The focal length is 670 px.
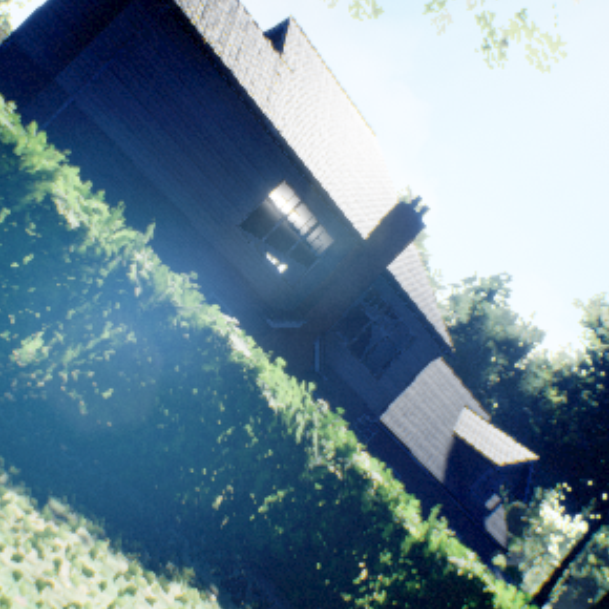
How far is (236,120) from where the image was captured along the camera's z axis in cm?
1792

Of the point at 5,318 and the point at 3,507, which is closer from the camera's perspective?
the point at 3,507

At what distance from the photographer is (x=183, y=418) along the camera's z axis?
890cm

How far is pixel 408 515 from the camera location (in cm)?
1115

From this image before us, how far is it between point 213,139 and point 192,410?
11.0 meters

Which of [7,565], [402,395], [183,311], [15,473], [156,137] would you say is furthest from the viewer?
[402,395]

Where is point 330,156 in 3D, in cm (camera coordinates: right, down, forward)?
(73, -468, 2106)

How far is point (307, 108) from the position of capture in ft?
68.6

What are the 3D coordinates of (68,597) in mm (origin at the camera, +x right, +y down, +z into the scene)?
(-1861, 2273, 5182)

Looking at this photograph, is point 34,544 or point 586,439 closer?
point 34,544

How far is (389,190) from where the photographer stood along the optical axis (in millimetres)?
24990

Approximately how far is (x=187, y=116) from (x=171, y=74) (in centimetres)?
114

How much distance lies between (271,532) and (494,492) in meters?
20.5

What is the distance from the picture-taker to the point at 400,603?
12399 millimetres

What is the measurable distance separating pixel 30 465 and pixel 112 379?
1.72m

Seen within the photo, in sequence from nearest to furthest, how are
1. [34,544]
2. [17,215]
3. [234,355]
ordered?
[34,544] → [17,215] → [234,355]

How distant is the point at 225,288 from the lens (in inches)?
766

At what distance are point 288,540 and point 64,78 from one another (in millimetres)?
11782

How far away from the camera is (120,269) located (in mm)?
7719

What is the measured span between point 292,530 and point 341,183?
42.4 feet

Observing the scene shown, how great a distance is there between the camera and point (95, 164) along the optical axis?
54.3 ft

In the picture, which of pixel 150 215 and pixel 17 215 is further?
pixel 150 215

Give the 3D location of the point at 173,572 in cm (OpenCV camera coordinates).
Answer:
(-142, 282, 714)
